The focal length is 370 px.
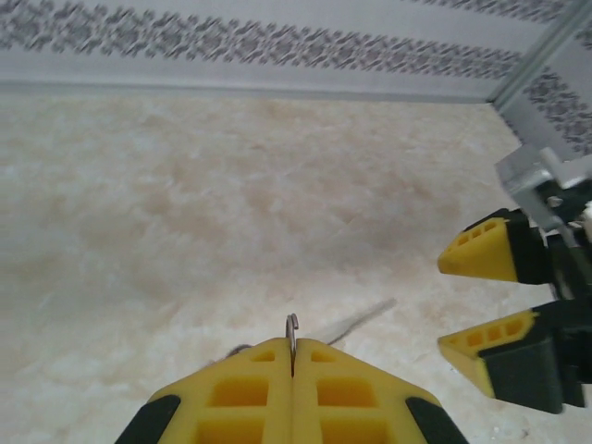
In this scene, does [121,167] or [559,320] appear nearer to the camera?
[559,320]

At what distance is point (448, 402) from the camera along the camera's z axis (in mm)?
420

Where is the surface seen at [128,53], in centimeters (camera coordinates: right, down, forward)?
(-23.8, -25.3, 53.1)

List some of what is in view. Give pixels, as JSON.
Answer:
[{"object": "keyring", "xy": [292, 323]}]

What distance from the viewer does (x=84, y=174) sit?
1.476 ft

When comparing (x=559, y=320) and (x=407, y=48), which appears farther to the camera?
(x=407, y=48)

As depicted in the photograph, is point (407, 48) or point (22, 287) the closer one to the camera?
point (22, 287)

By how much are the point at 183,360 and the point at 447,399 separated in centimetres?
30.4

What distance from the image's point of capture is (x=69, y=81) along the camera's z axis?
1.747 feet

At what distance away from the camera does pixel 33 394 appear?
31.9cm

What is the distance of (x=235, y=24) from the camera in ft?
1.790

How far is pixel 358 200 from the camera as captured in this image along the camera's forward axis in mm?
555

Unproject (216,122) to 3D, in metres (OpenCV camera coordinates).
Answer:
(-0.113, -0.158, 0.562)

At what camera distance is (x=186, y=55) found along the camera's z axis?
561 millimetres

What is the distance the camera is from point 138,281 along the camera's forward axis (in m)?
0.397

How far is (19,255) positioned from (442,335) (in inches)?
19.72

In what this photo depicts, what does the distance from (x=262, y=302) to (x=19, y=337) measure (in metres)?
0.238

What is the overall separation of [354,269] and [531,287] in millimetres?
298
